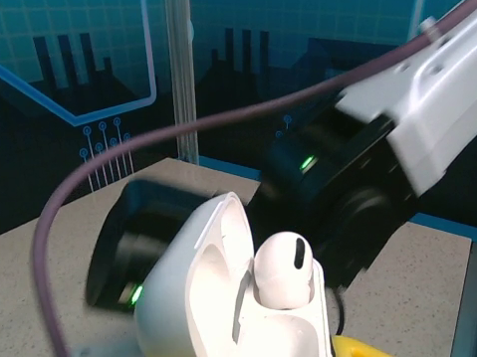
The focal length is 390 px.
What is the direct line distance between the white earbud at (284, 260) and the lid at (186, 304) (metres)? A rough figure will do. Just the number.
0.04
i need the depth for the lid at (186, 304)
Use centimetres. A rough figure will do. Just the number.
6
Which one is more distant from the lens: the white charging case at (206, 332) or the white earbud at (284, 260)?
white earbud
